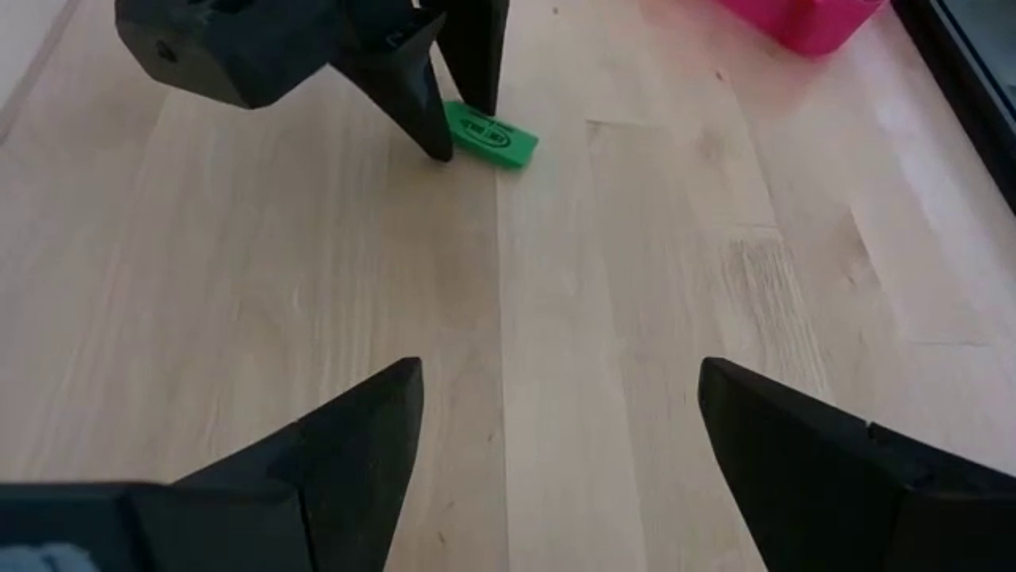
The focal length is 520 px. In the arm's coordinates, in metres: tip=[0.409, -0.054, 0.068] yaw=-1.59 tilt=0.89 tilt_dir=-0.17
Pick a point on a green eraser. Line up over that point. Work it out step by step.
Green eraser: pixel (499, 142)
Spot straight below the gripper: (500, 452)
Offset right in the picture ≈ -0.004 m
Offset up in the picture ≈ 0.133 m
Picture right, in the arm's axes = (cos(yaw), sin(yaw)) = (cos(-1.59), sin(-1.59)) = (-0.019, -1.000)
Picture up, in the arm's axes = (-sin(yaw), cos(yaw)) = (1.000, -0.019)
Move = offset right × picture right + offset up × picture up = -0.004 × (-0.019, -1.000) + 0.133 × (1.000, -0.019) = (0.133, 0.001) m
Goal = tip + move = (0.409, -0.054) + (0.133, 0.001) = (0.542, -0.053) m
Length of the move = √(0.133² + 0.001²) = 0.133 m
Lined up before moving (within 0.02 m)? 0.133 ≥ 0.02, so no
